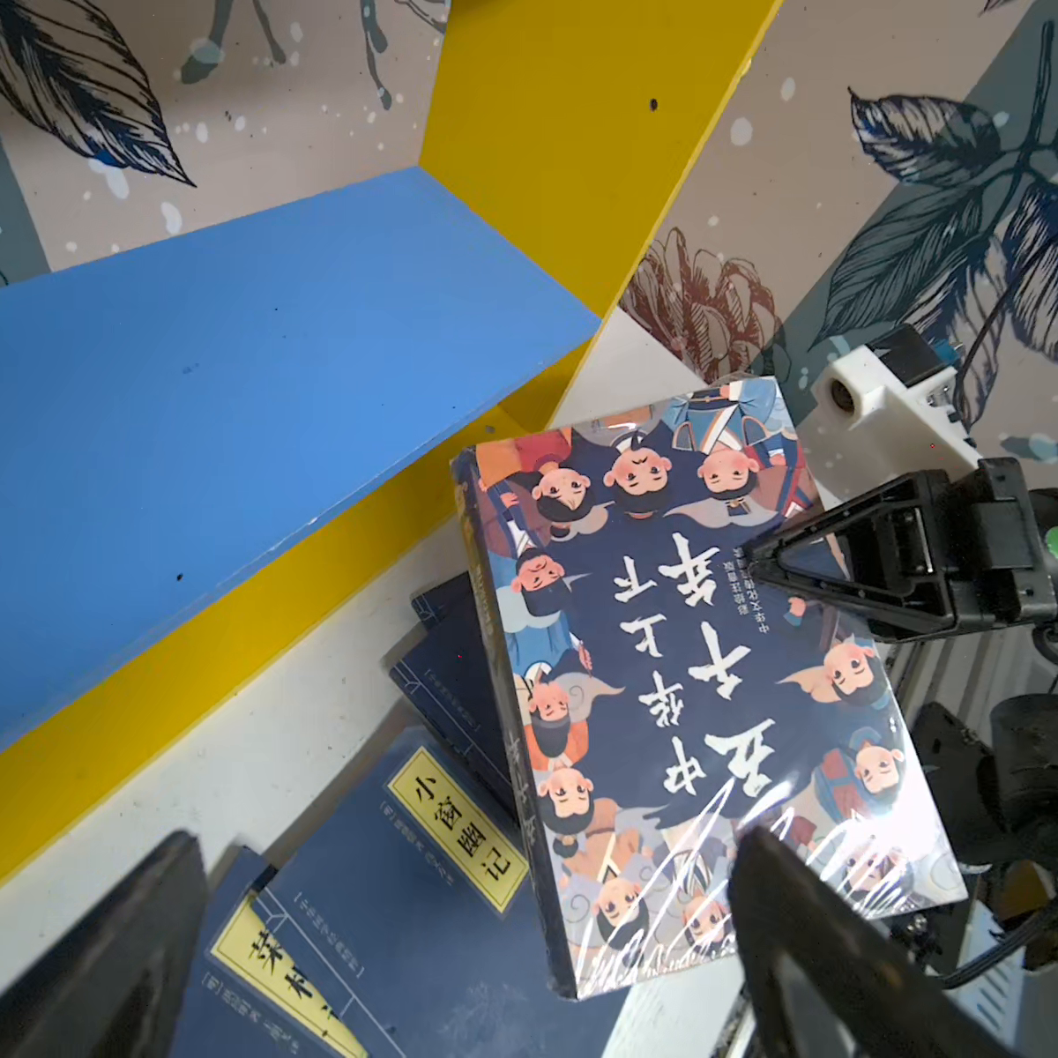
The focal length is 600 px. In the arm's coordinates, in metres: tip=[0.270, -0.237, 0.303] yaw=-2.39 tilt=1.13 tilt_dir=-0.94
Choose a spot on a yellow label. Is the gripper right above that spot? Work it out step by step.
Yellow label: at (454, 821)
Spot straight below the gripper: (321, 956)
Offset right in the picture ≈ 0.070 m
Offset up in the picture ≈ 0.062 m
Picture right, in the arm's axes = (cos(yaw), sin(yaw)) = (cos(-2.39), sin(-2.39)) = (-0.731, -0.683)
Picture up, in the arm's axes = (-sin(yaw), cos(yaw)) = (0.683, -0.731)
Move = offset right × picture right + offset up × picture up = 0.070 × (-0.731, -0.683) + 0.062 × (0.683, -0.731) = (-0.009, -0.093) m
New position = tip + move = (0.270, -0.237) + (-0.009, -0.093) = (0.261, -0.330) m
Distance to move = √((-0.009)² + (-0.093)²) = 0.093 m
Lined up (within 0.02 m)? 0.093 ≥ 0.02, so no
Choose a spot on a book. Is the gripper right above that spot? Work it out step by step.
Book: at (695, 699)
Spot straight below the gripper: (321, 956)
Offset right in the picture ≈ 0.147 m
Offset up in the picture ≈ 0.086 m
Picture right, in the arm's axes = (cos(yaw), sin(yaw)) = (cos(-2.39), sin(-2.39)) = (-0.731, -0.683)
Picture up, in the arm's axes = (-sin(yaw), cos(yaw)) = (0.683, -0.731)
Move = offset right × picture right + offset up × picture up = 0.147 × (-0.731, -0.683) + 0.086 × (0.683, -0.731) = (-0.049, -0.163) m
New position = tip + move = (0.270, -0.237) + (-0.049, -0.163) = (0.221, -0.400) m
Distance to move = √((-0.049)² + (-0.163)²) = 0.170 m
Lined up (within 0.02 m)? 0.170 ≥ 0.02, so no
